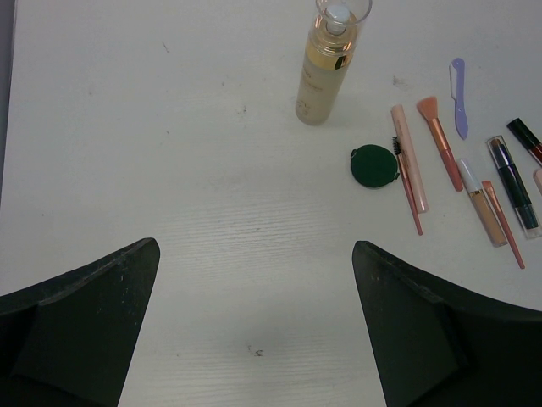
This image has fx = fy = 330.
The dark green round disc measures 53 mm across.
Between the dark green round disc and the bottle @ (334, 33), the one that lies farther from the camera is the dark green round disc.
